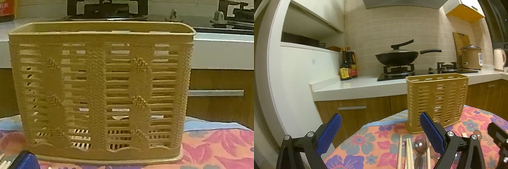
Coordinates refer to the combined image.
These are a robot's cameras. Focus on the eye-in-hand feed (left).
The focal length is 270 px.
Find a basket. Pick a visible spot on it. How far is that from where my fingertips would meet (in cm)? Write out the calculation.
Where the fingertips would meet: at (153, 156), depth ≈ 12.9 cm
Basket: at (101, 100), depth ≈ 26.1 cm
Forward = object depth − fingertip depth = 26.1 − 12.9 = 13.2 cm
Right of the fingertips ≈ -5.0 cm
Down from the fingertips ≈ -1.9 cm
Straight-line distance = √(forward² + right² + down²) = √(13.2² + (-5.0)² + (-1.9)²) = 14.2 cm
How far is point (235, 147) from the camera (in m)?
0.323
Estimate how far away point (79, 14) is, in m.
0.715
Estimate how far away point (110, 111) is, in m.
0.267
